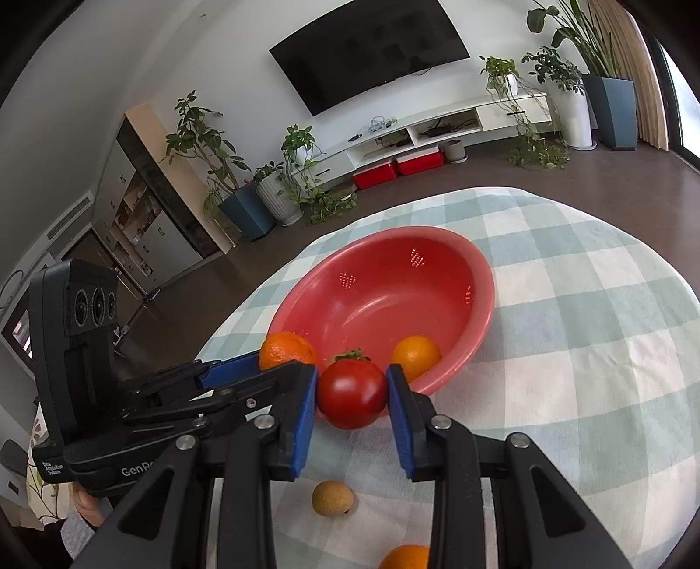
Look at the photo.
What's the depth of the paler orange at [416, 355] in this frame?
7.0 inches
Which is closer to the camera if you compare the spot at pixel [208, 256] and the tan-brown small fruit at [333, 498]?
the tan-brown small fruit at [333, 498]
Estimate the real-world distance between the glossy red tomato at [352, 394] and the spot at pixel [225, 247].
130.2 inches
quick check: the spot at pixel [253, 428] or the glossy red tomato at [352, 394] closer to cam?
the spot at pixel [253, 428]
Which of the spot at pixel [524, 296] and the spot at pixel [349, 376] is at the front, depth-wise?
the spot at pixel [349, 376]
Camera distance of the spot at pixel [278, 312]?
10.2 inches
Can you estimate how far the paler orange at [416, 355] is from the tan-brown small fruit at [333, 498]?
4.5 inches
